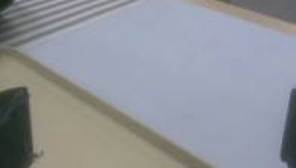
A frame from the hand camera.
> Find which of point (194, 106) and point (112, 28) lies farther from the camera. Answer in JSON.
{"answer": "point (112, 28)"}
> Distance of point (14, 17) from the lens, in inches? Answer in JSON.
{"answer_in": 17.4}
> distance from camera to point (52, 32), in inches? Answer in JSON.
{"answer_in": 16.5}
> Depth difference? point (223, 60) vs. point (147, 106). Give it in inches. Answer in JSON.
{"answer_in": 3.3}
> Tell me how far into the scene point (23, 145) sits, measured from the camera. Give it in inches. Answer in JSON.
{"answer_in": 3.2}
> Length of the straight line joining point (112, 28) and point (23, 145), in inches? Answer in JSON.
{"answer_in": 14.8}
